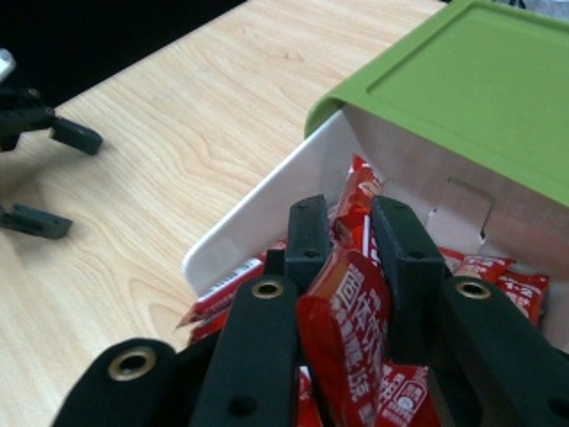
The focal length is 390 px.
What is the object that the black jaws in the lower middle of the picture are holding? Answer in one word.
Packet
For this image, is the green plastic box at (523, 98) less than 6.6 cm away from the camera?
No.
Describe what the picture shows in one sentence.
A black gripper holds a red packet with white writing above an open white and green box of similar packets on a light wooden table.
Where along the depth axis is point (560, 228), counting from the camera? Give it in centimetres.
16.9
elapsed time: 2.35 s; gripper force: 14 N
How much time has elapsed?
2.35 s
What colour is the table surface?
Light wood brown
